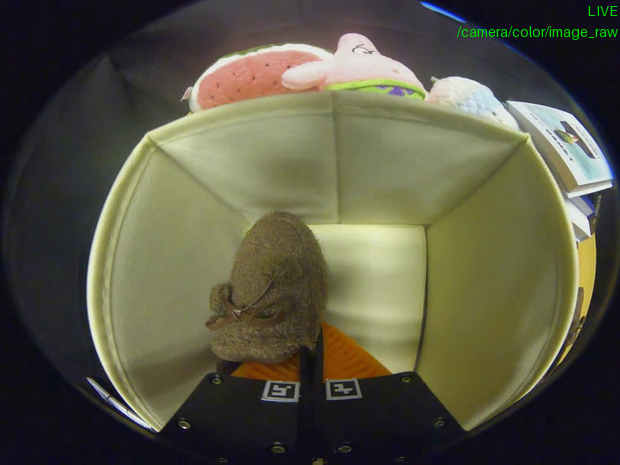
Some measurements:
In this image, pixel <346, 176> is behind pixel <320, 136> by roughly 3.4 centimetres.
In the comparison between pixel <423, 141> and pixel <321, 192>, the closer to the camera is pixel <423, 141>.
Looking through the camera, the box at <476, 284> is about 10.5 centimetres away.
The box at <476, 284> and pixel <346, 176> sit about 11.9 centimetres from each other.
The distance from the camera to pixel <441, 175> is 10.2 centimetres.
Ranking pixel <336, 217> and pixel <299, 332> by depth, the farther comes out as pixel <336, 217>.
